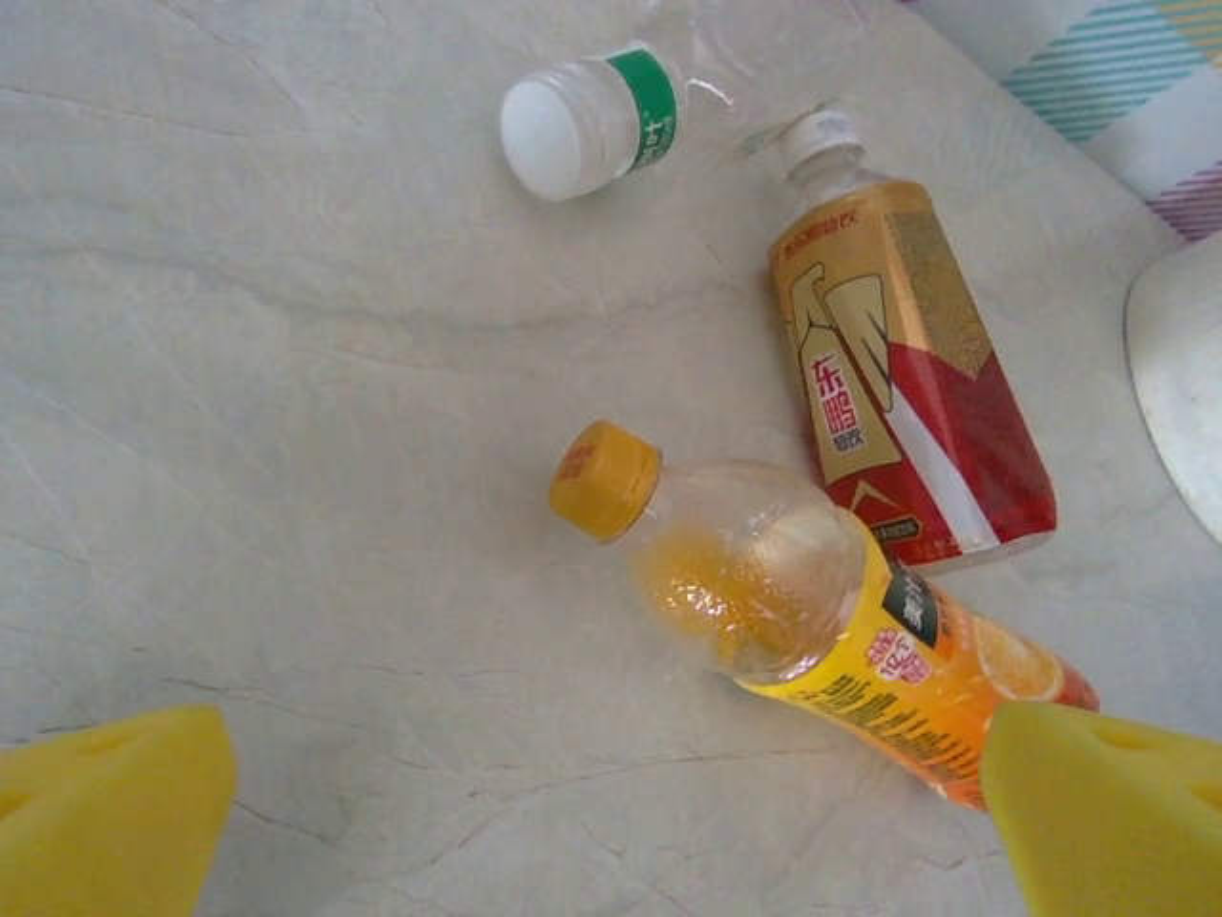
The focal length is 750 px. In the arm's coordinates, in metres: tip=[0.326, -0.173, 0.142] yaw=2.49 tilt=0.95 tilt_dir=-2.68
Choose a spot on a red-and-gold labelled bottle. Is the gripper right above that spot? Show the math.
Red-and-gold labelled bottle: at (898, 383)
Going straight down, the gripper lands at: (351, 746)
Gap right in the image ≈ 0.155 m
Gap up in the image ≈ 0.115 m
Image right, in the arm's axes = (cos(yaw), sin(yaw)) = (cos(2.49), sin(2.49)) = (-0.795, 0.606)
Image up, in the arm's axes = (-sin(yaw), cos(yaw)) = (-0.606, -0.795)
Move = gap right × image right + gap up × image up = 0.155 × (-0.795, 0.606) + 0.115 × (-0.606, -0.795) = (-0.193, 0.003) m
Target = tip + move = (0.326, -0.173) + (-0.193, 0.003) = (0.133, -0.170) m
Length of the move = √((-0.193)² + 0.003²) = 0.193 m
Lined up (within 0.02 m)? 0.193 ≥ 0.02, so no
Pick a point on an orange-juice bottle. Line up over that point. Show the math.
Orange-juice bottle: at (820, 612)
Going straight down, the gripper lands at: (351, 746)
Gap right in the image ≈ 0.104 m
Gap up in the image ≈ 0.034 m
Image right, in the arm's axes = (cos(yaw), sin(yaw)) = (cos(2.49), sin(2.49)) = (-0.795, 0.606)
Image up, in the arm's axes = (-sin(yaw), cos(yaw)) = (-0.606, -0.795)
Move = gap right × image right + gap up × image up = 0.104 × (-0.795, 0.606) + 0.034 × (-0.606, -0.795) = (-0.103, 0.036) m
Target = tip + move = (0.326, -0.173) + (-0.103, 0.036) = (0.223, -0.137) m
Length of the move = √((-0.103)² + 0.036²) = 0.109 m
Lined up before moving (within 0.02 m)? 0.109 ≥ 0.02, so no
